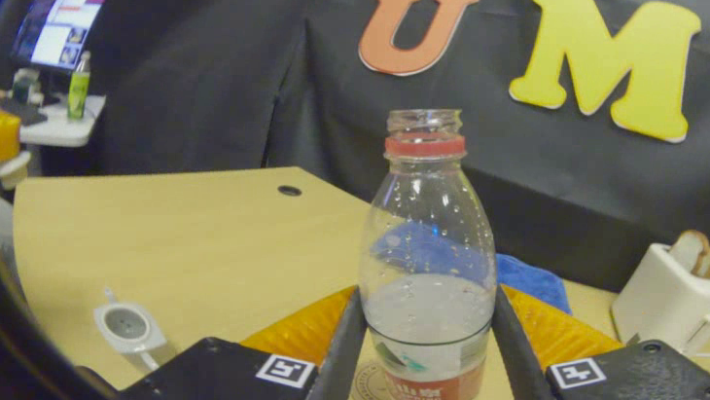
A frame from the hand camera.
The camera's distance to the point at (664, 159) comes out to 35.4 cm.
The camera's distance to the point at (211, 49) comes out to 87.8 cm.
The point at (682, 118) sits 31.5 cm from the camera.
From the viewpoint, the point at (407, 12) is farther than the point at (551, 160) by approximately 16.3 cm.
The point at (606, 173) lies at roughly 43.9 cm from the camera.
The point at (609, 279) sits 45.7 cm from the camera.
